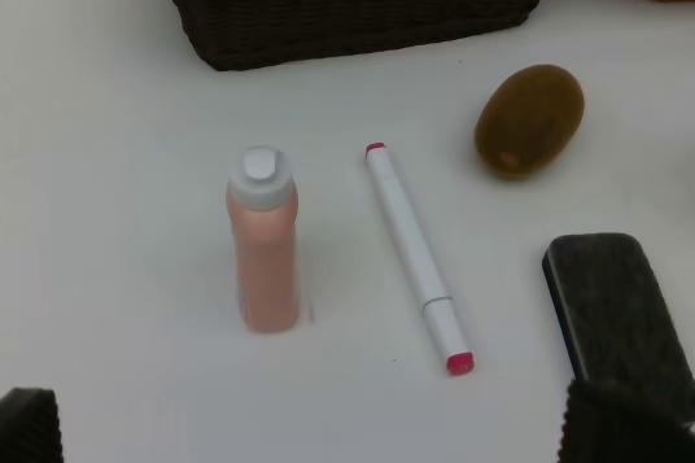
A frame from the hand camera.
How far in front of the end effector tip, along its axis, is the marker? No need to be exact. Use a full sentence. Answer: Counting only the direction the gripper points, the marker is ahead of the jaw tips by 30 centimeters.
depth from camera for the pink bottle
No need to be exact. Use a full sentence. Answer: Along the camera's viewing axis, the pink bottle is 37 centimeters out.
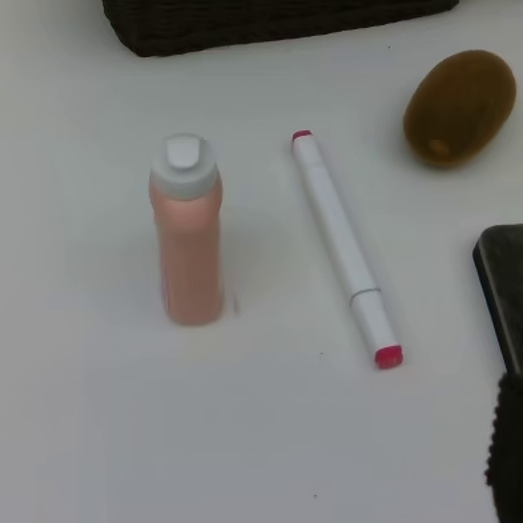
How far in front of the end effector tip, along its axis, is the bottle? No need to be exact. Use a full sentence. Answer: Counting only the direction the gripper points, the bottle is ahead of the jaw tips by 23 centimeters.
